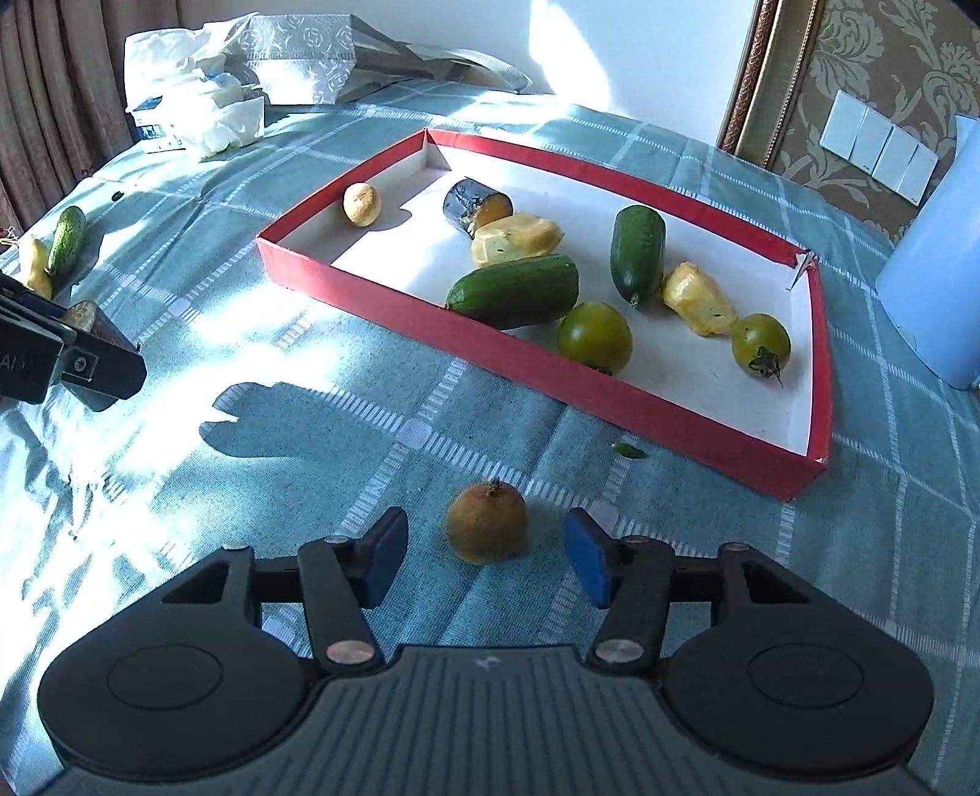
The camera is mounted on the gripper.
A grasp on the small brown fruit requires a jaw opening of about 2.9 centimeters.
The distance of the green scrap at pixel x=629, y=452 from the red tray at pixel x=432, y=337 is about 10.6 centimeters.
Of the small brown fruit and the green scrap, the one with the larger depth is the green scrap.
